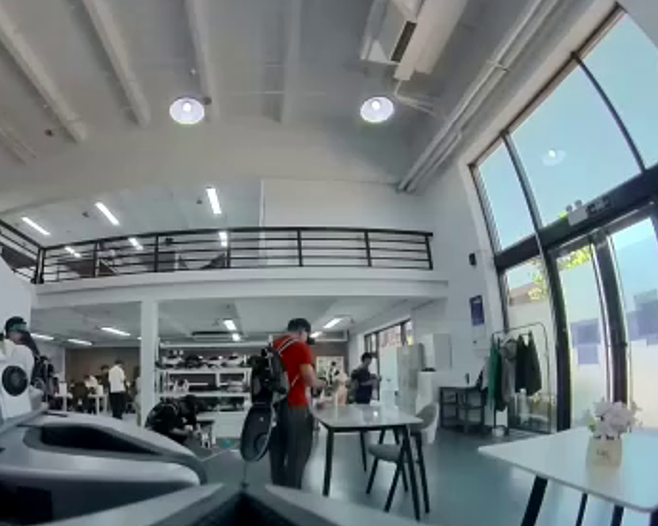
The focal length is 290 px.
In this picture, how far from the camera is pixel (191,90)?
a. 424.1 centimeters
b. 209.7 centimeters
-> a
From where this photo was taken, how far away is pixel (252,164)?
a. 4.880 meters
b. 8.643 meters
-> a
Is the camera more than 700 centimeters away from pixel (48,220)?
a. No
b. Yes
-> a
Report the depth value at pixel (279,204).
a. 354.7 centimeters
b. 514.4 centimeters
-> b
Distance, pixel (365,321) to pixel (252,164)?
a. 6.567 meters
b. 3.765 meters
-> b
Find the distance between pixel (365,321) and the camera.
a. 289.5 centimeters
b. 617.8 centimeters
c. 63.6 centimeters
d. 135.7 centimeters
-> b
